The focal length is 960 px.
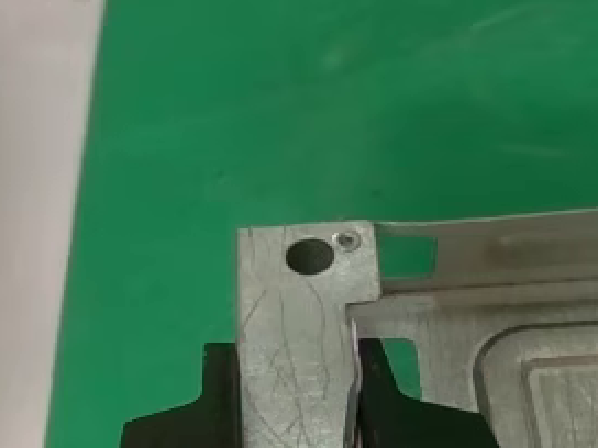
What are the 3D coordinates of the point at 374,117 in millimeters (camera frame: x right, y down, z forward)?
(22, -31, 300)

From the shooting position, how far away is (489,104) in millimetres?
283

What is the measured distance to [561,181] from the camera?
26.2cm

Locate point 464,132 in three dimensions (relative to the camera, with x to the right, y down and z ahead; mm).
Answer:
(47, -25, 283)

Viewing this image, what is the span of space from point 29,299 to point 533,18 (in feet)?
0.973

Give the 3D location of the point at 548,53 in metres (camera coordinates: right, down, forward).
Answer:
(0.069, -0.047, 0.282)

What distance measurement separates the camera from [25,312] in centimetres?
47.8

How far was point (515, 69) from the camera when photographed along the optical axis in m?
0.284

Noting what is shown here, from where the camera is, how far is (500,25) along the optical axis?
0.962ft

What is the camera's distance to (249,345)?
0.155 meters

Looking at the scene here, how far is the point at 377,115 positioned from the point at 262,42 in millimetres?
58

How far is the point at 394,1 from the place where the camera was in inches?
12.44

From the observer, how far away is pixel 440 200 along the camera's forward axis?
276 mm

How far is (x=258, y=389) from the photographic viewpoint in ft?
0.492
